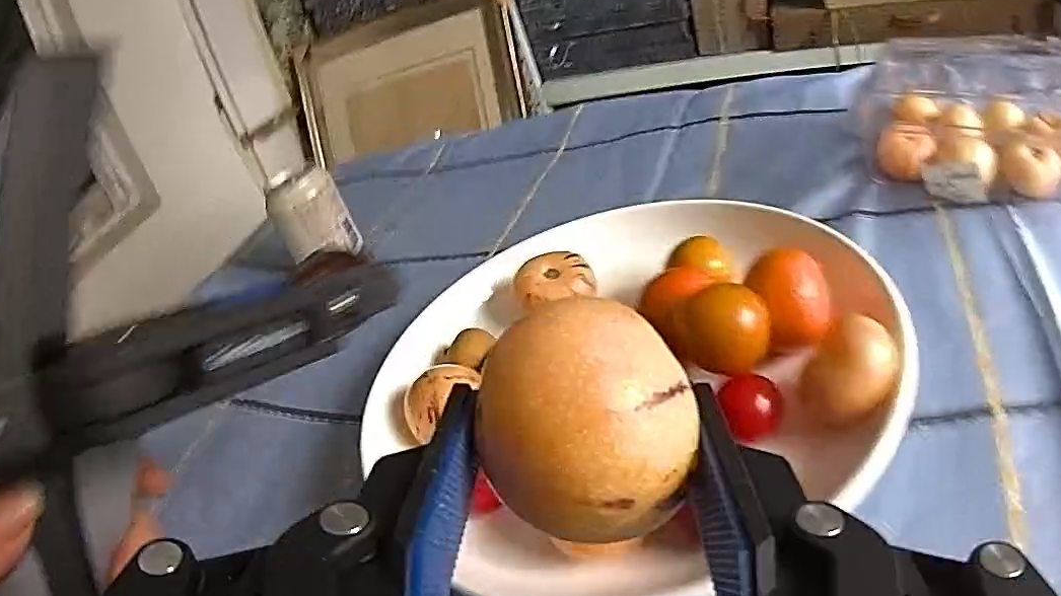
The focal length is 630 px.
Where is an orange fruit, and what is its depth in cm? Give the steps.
Pixel: (720, 318)
Endpoints: (678, 329), (770, 329)
Size in the image = 770 − 678 = 92 px
Actual size ≈ 3.8 cm
Distance = focal length × actual size / size in the image = 630 × 3.8 / 92 = 26.0 cm
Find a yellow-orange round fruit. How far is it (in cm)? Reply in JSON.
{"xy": [585, 405], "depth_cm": 9.5}
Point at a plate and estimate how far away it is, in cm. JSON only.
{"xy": [512, 571], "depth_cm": 21.8}
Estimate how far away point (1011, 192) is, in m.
0.324
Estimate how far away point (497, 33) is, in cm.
130.0
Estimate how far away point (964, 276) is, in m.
0.292
